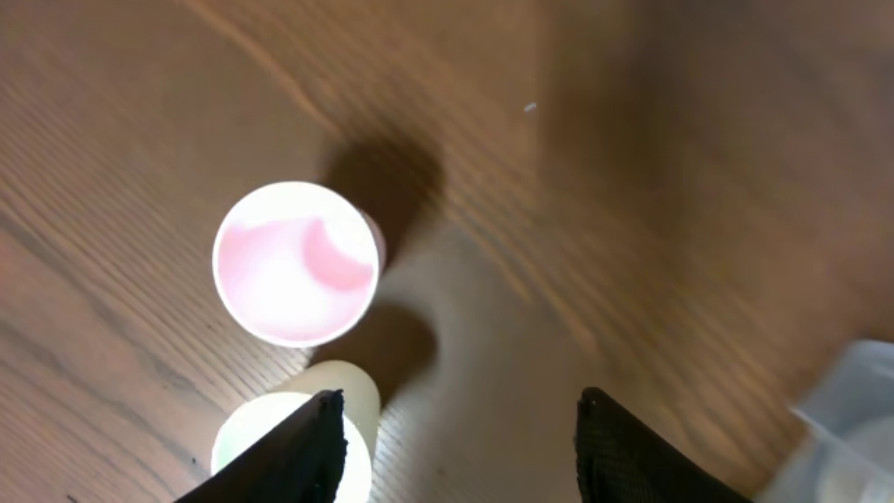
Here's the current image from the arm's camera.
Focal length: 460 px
Camera frame vertical offset sign from the gripper axis for the cream cup at column 243, row 431 ... down
fingertips → the pink cup at column 298, row 263 ... 22 centimeters
tool tip to the cream cup at column 243, row 431 along axis ... 9 centimeters
the cream cup at column 243, row 431 left/right from fingers ... 10 centimeters to the left
